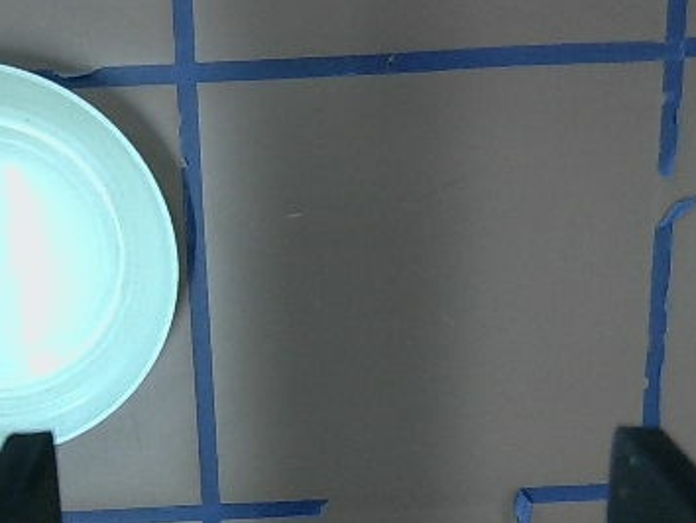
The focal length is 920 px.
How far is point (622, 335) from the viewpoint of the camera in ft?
1.632

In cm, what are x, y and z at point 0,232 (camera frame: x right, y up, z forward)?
(-17.2, 1.4, 44.3)

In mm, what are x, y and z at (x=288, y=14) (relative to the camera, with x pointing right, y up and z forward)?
(-29, 118, 437)

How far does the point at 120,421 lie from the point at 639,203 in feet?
0.953

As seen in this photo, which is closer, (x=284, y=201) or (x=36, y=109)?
(x=36, y=109)

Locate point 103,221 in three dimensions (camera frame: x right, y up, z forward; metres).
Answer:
(-0.121, 0.020, 0.446)

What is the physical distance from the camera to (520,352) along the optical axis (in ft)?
1.620

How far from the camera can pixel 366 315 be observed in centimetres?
48.0

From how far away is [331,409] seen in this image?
19.35 inches

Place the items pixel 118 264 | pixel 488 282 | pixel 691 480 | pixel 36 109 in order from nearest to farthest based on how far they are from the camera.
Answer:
pixel 691 480
pixel 36 109
pixel 118 264
pixel 488 282

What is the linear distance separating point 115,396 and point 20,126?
0.462 ft

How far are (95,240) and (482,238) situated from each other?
195 mm

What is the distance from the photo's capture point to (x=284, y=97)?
44.7 centimetres

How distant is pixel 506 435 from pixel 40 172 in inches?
11.01

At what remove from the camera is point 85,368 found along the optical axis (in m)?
0.461

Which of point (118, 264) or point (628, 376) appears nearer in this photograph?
point (118, 264)

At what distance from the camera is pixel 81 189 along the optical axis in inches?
17.37

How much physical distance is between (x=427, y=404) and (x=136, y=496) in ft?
0.539

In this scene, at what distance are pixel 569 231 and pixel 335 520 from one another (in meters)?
0.199

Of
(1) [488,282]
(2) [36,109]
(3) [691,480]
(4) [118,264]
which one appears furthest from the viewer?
(1) [488,282]

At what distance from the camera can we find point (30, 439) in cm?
13.6

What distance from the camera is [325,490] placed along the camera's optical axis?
503 mm
